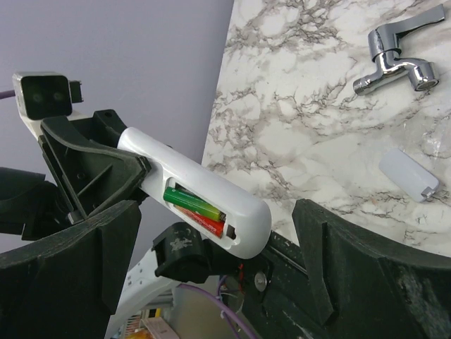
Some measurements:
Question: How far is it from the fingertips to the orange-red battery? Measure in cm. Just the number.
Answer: 3.3

